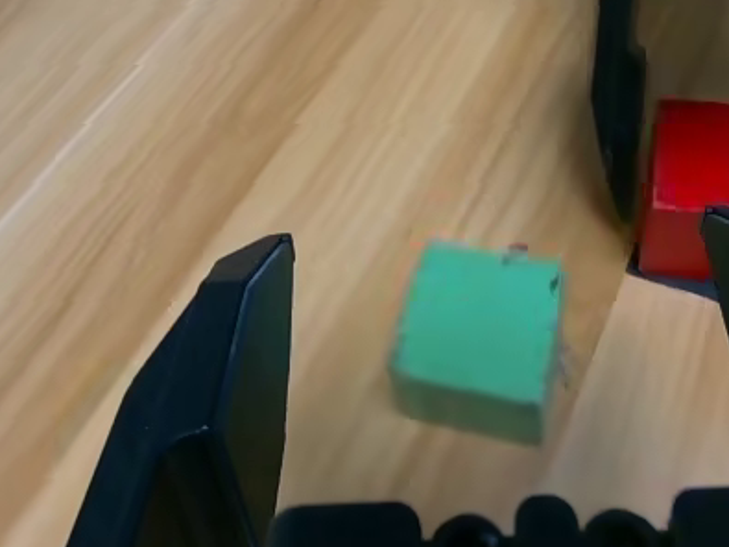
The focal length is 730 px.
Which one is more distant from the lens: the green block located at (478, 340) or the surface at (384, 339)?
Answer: the surface at (384, 339)
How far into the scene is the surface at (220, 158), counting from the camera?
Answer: approximately 28.8 cm
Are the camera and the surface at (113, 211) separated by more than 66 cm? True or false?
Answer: false
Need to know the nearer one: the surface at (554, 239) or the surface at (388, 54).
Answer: the surface at (554, 239)
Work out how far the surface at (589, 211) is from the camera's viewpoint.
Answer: approximately 24.6 cm
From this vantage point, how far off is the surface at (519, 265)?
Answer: approximately 19.6 cm
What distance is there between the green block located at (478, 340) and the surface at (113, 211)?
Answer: approximately 16.3 cm
